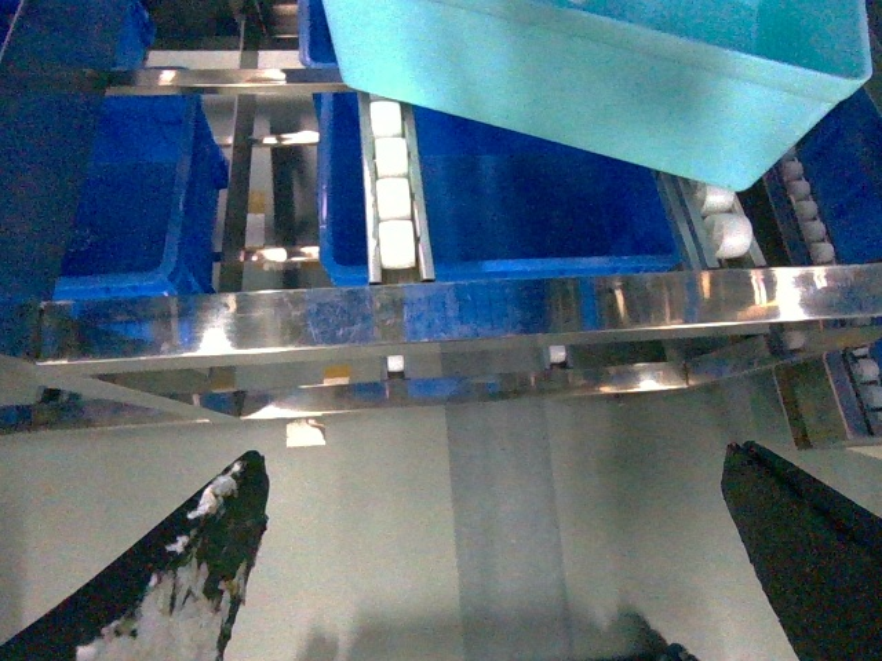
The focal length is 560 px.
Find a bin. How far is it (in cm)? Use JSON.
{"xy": [593, 70], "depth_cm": 32.9}
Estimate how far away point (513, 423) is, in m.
1.02
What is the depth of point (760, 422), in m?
1.04
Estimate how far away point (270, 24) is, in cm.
100.7
